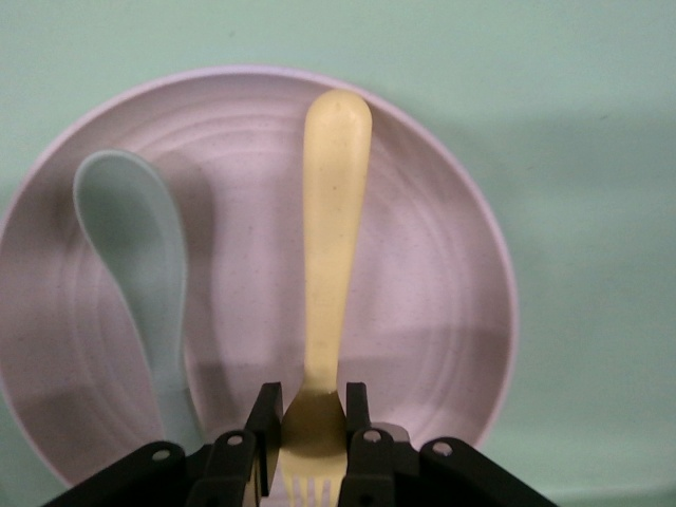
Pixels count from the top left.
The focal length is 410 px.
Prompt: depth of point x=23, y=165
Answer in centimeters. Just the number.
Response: 16.0

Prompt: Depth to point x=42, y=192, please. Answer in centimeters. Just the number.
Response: 14.6

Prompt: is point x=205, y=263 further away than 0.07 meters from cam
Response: yep

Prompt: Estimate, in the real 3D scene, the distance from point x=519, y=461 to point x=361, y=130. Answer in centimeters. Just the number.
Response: 17.1

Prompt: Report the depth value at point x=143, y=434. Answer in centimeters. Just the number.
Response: 18.0

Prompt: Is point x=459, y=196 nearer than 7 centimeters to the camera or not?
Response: nope

